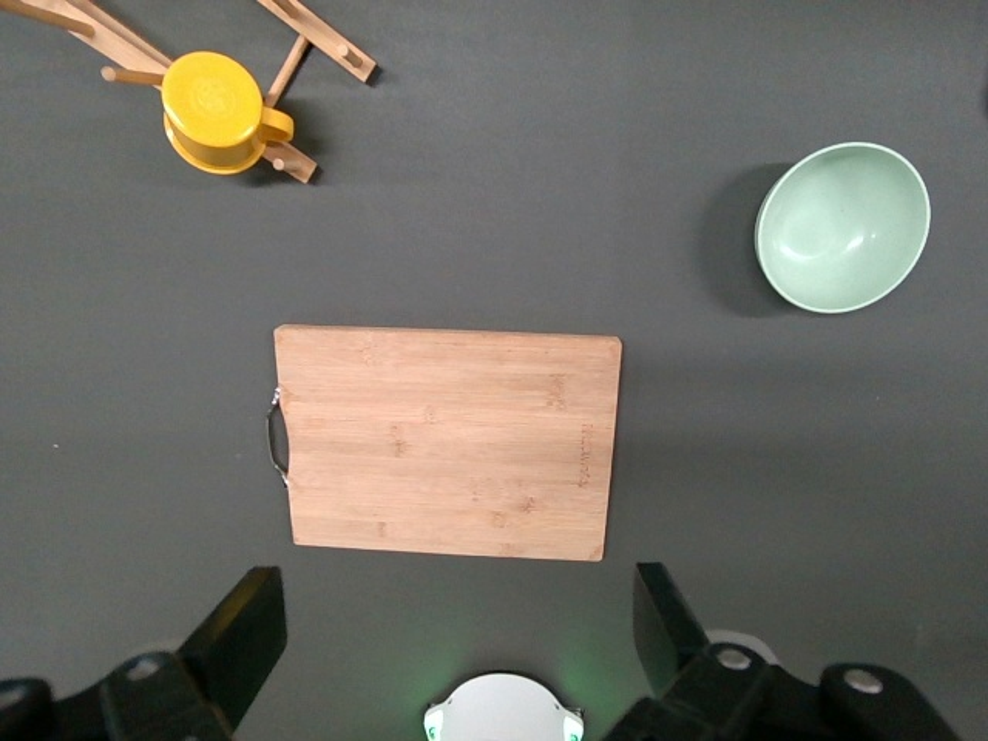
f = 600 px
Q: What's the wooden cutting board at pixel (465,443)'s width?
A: 0.325 meters.
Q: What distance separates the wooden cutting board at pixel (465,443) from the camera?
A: 0.595 meters.
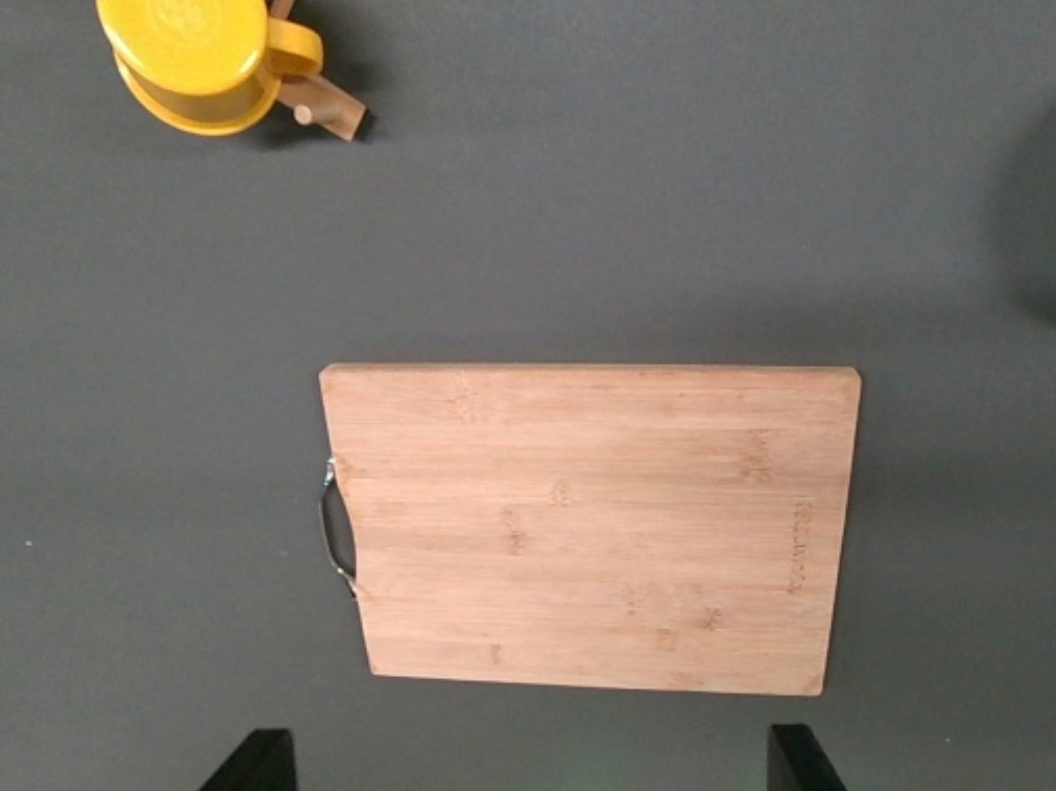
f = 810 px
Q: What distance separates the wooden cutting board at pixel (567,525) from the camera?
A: 0.533 meters.
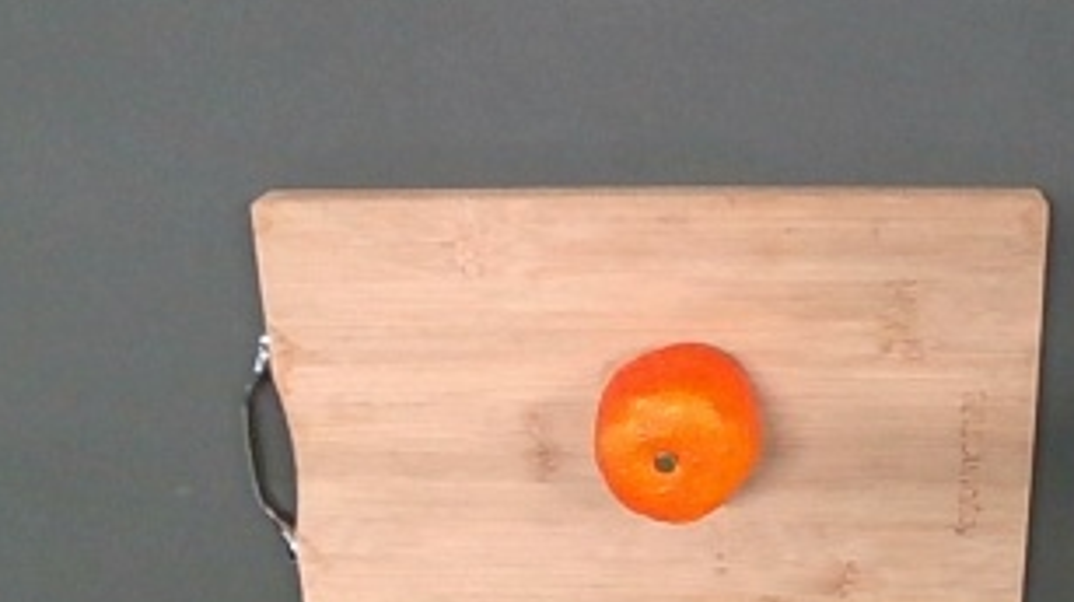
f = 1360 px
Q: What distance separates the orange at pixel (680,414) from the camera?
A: 0.531 meters.
